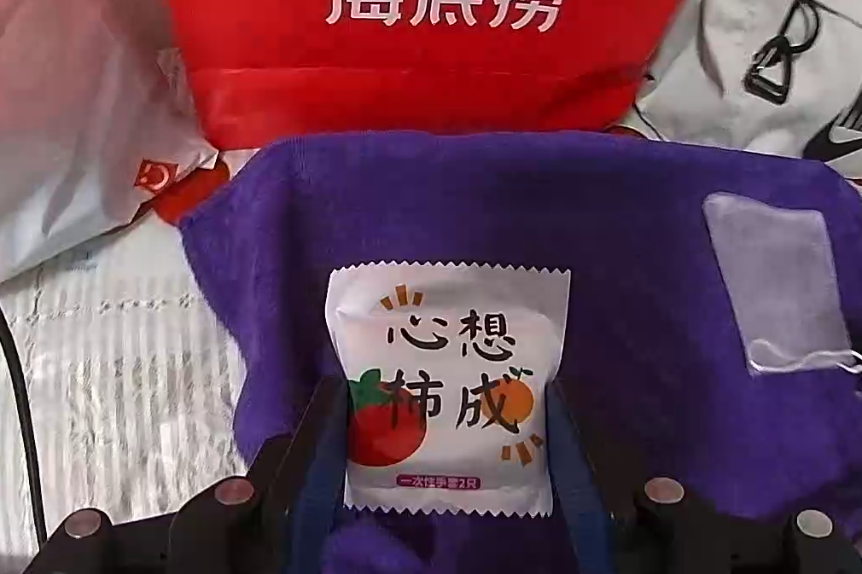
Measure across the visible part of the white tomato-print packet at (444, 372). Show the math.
Real span ≈ 6.1 cm
Opposite edges: (440, 511), (448, 264)
Span in the image = sqrt((448 - 440)^2 + (511 - 264)^2) = 247 px
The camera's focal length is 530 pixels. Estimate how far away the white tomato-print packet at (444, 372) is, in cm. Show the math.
Distance from the camera = focal length * real span / span in the image = 530 * 6.1 / 247 = 13.1 cm
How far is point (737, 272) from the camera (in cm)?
24.8
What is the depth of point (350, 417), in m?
0.117
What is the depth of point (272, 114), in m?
0.229
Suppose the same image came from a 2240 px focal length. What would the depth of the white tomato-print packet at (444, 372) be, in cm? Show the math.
Distance from the camera = focal length * real span / span in the image = 2240 * 6.1 / 247 = 55.3 cm
